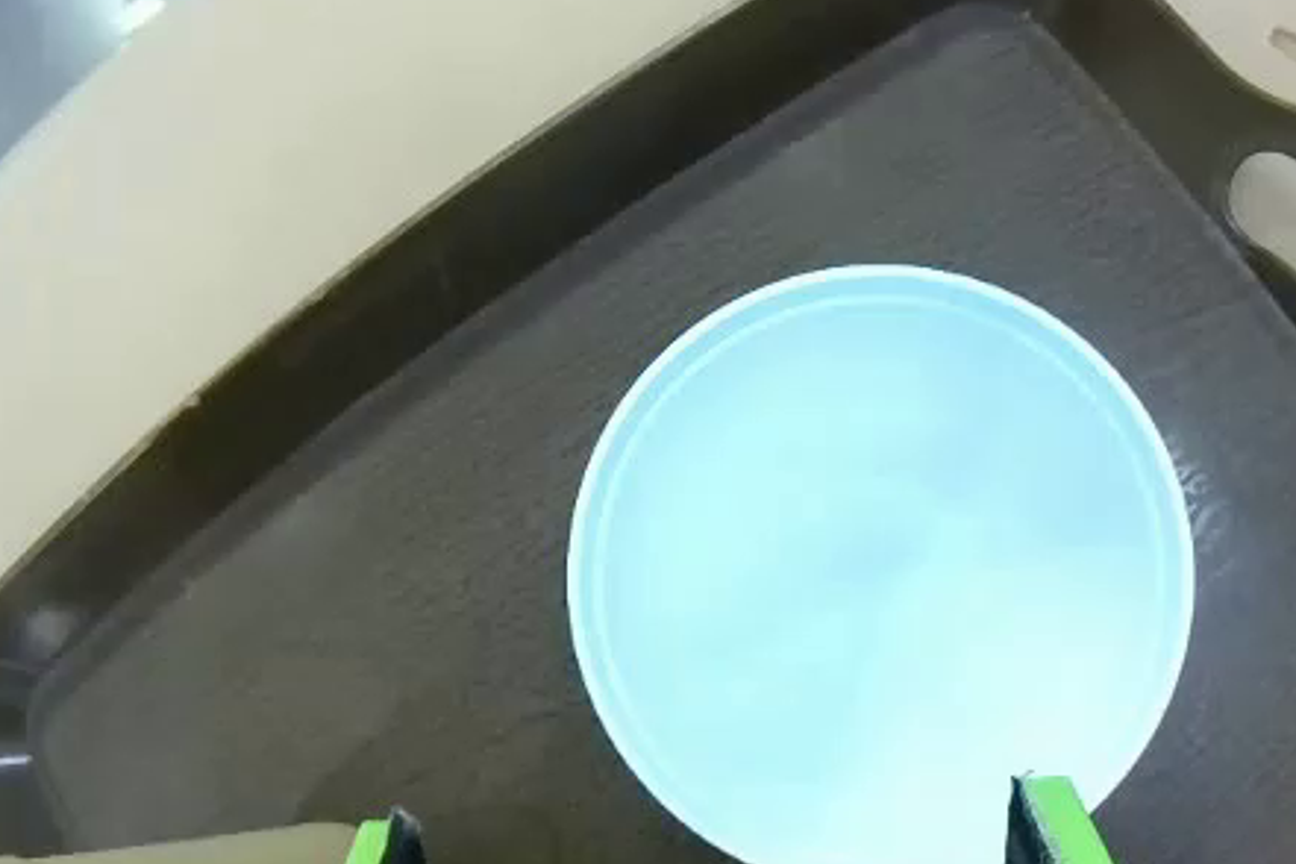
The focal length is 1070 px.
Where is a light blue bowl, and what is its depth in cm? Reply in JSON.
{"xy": [880, 571], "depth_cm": 18.9}
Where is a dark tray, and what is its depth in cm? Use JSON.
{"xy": [301, 615], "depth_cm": 24.6}
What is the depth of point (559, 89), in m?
0.27
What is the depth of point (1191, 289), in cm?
24.8
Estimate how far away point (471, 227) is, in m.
0.24
